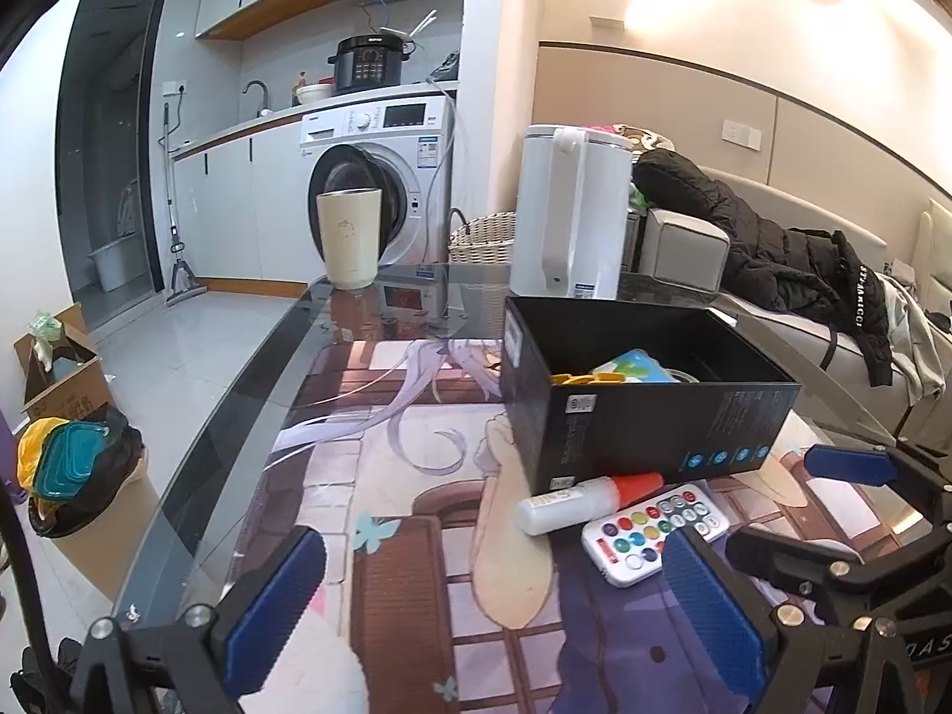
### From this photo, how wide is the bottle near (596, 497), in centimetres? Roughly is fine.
About 2 centimetres

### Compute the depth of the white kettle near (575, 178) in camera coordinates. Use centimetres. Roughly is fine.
About 34 centimetres

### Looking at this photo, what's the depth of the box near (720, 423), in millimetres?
About 207 millimetres

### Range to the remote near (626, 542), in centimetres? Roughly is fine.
About 19 centimetres

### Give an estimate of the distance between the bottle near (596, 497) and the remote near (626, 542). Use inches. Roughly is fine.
About 1 inch

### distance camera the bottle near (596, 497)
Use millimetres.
About 196 millimetres

